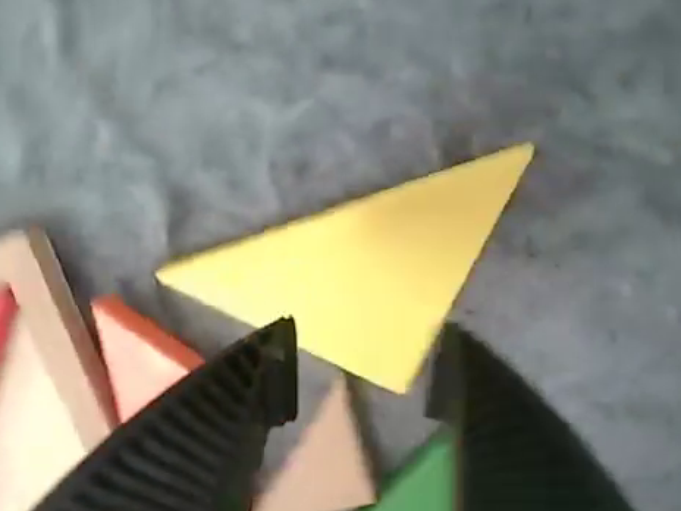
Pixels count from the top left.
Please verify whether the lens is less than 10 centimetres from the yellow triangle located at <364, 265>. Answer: no
